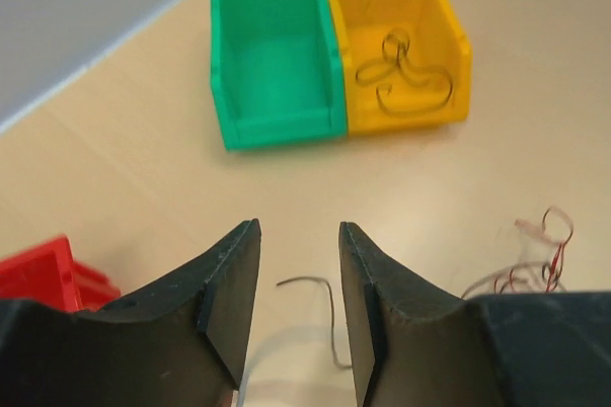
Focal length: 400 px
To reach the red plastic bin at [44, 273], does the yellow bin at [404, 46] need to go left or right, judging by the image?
left

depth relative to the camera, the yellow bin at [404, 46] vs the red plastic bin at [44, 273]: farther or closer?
farther

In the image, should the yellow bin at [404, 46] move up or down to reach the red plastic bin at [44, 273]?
down

